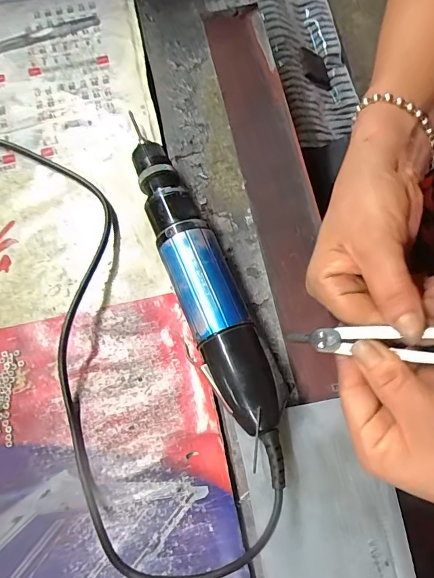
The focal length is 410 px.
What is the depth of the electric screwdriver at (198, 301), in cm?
27.5
